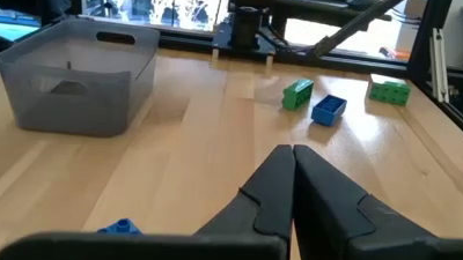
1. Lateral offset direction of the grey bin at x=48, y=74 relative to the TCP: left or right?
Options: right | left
left
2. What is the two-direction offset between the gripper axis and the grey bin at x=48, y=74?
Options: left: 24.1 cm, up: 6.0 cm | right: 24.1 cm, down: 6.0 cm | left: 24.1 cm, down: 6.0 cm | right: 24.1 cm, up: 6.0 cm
left: 24.1 cm, down: 6.0 cm
